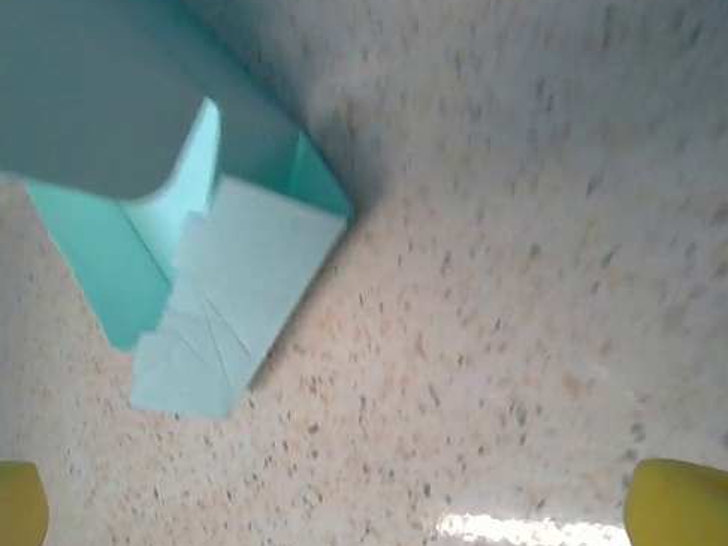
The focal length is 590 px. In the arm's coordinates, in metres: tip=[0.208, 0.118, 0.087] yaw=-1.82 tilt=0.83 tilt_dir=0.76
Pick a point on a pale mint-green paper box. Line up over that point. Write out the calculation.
Pale mint-green paper box: pixel (15, 45)
Spot straight below the gripper: (539, 392)
Error right in the picture ≈ -0.073 m
Error up in the picture ≈ 0.083 m
Picture right, in the arm's axes = (cos(yaw), sin(yaw)) = (cos(-1.82), sin(-1.82)) = (-0.247, -0.969)
Picture up, in the arm's axes = (-sin(yaw), cos(yaw)) = (0.969, -0.247)
Move = error right · picture right + error up · picture up = -0.073 · (-0.247, -0.969) + 0.083 · (0.969, -0.247) = (0.098, 0.050) m
Goal = tip + move = (0.208, 0.118) + (0.098, 0.050) = (0.306, 0.168) m
Distance to move = √(0.098² + 0.050²) = 0.110 m
Lined up to begin with (within 0.02 m)? 0.110 ≥ 0.02, so no
